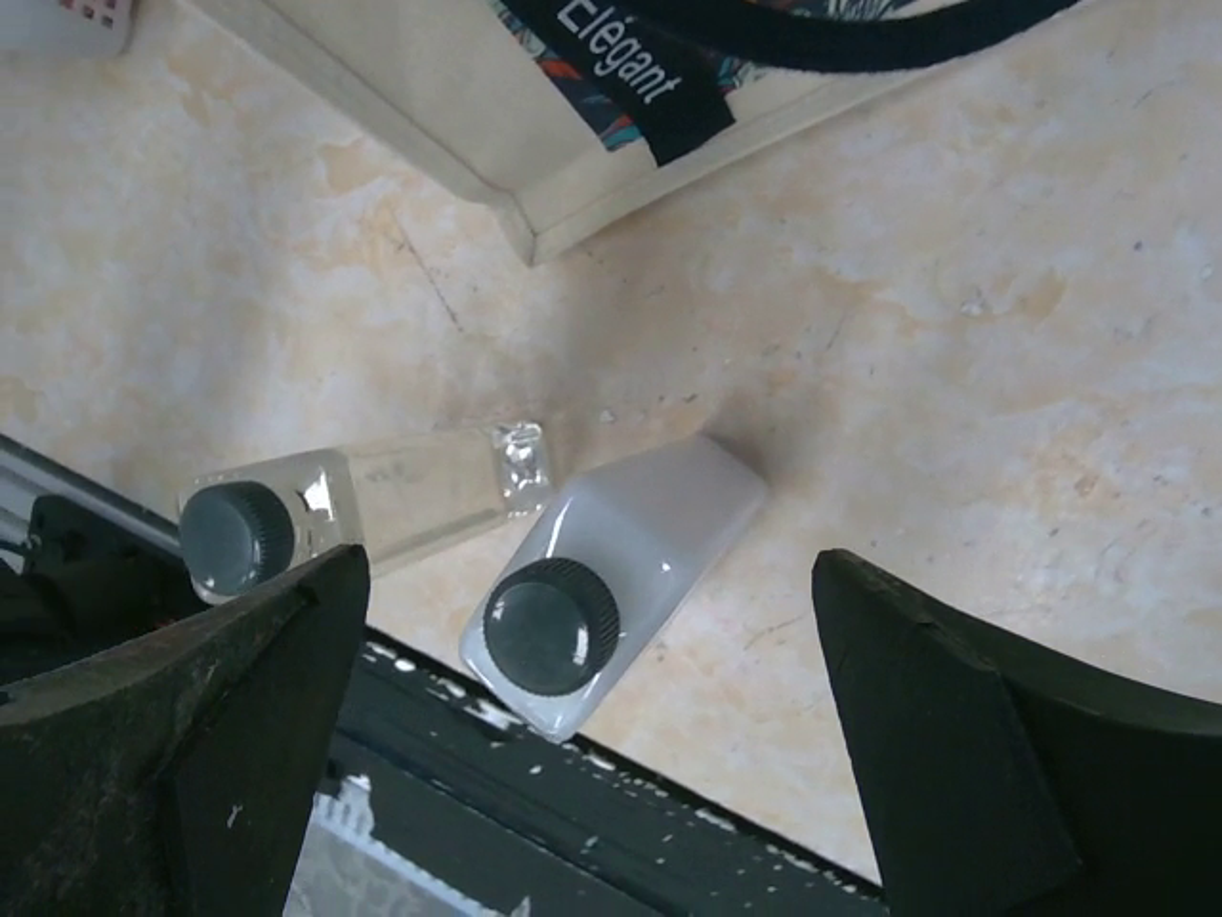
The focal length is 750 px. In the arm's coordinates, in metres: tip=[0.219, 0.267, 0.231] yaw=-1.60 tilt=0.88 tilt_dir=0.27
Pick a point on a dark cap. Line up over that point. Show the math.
Dark cap: at (548, 616)
Going straight down, the gripper lands at: (676, 524)
Gap right in the picture ≈ -0.024 m
Gap up in the picture ≈ -0.021 m
Picture right, in the arm's axes = (cos(yaw), sin(yaw)) = (cos(-1.60), sin(-1.60)) = (-0.029, -1.000)
Picture up, in the arm's axes = (-sin(yaw), cos(yaw)) = (1.000, -0.029)
Move = gap right × picture right + gap up × picture up = -0.024 × (-0.029, -1.000) + (-0.021) × (1.000, -0.029) = (-0.020, 0.025) m
Goal = tip + move = (0.219, 0.267) + (-0.020, 0.025) = (0.199, 0.292) m
Distance to move = √((-0.020)² + 0.025²) = 0.032 m
Lined up before the move (within 0.02 m)? 0.032 ≥ 0.02, so no
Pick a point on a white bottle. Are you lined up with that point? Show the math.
White bottle: at (621, 545)
Going straight down, the gripper lands at: (676, 524)
Gap right in the picture ≈ -0.011 m
Gap up in the picture ≈ -0.004 m
Picture right, in the arm's axes = (cos(yaw), sin(yaw)) = (cos(-1.60), sin(-1.60)) = (-0.029, -1.000)
Picture up, in the arm's axes = (-sin(yaw), cos(yaw)) = (1.000, -0.029)
Move = gap right × picture right + gap up × picture up = -0.011 × (-0.029, -1.000) + (-0.004) × (1.000, -0.029) = (-0.004, 0.011) m
Goal = tip + move = (0.219, 0.267) + (-0.004, 0.011) = (0.215, 0.278) m
Distance to move = √((-0.004)² + 0.011²) = 0.012 m
Lined up (within 0.02 m)? 0.012 < 0.02, so yes
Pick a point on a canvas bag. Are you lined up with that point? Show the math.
Canvas bag: at (503, 96)
Going straight down, the gripper lands at: (676, 524)
Gap right in the picture ≈ -0.067 m
Gap up in the picture ≈ 0.139 m
Picture right, in the arm's axes = (cos(yaw), sin(yaw)) = (cos(-1.60), sin(-1.60)) = (-0.029, -1.000)
Picture up, in the arm's axes = (-sin(yaw), cos(yaw)) = (1.000, -0.029)
Move = gap right × picture right + gap up × picture up = -0.067 × (-0.029, -1.000) + 0.139 × (1.000, -0.029) = (0.141, 0.063) m
Goal = tip + move = (0.219, 0.267) + (0.141, 0.063) = (0.360, 0.330) m
Distance to move = √(0.141² + 0.063²) = 0.154 m
Lined up (within 0.02 m)? 0.154 ≥ 0.02, so no
